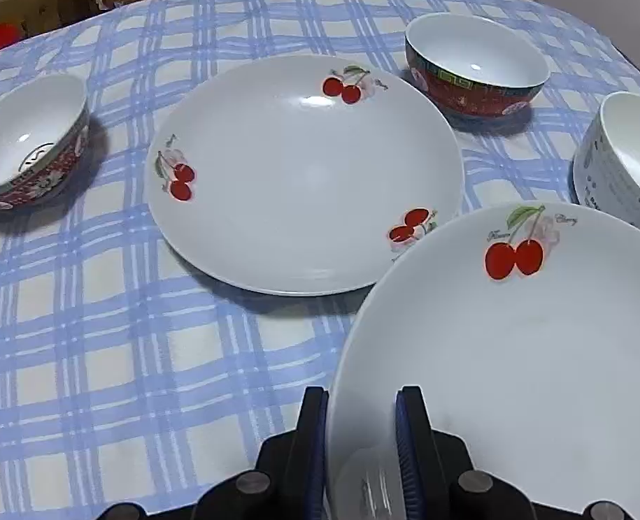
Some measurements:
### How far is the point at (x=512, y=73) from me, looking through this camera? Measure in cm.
30.6 cm or so.

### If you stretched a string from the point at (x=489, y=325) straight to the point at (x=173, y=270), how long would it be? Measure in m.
About 0.165 m.

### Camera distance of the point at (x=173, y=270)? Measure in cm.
I'd say 22.8 cm.

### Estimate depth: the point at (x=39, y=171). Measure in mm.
Approximately 217 mm.

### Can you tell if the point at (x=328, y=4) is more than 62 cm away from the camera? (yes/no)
No

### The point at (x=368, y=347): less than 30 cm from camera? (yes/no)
Yes

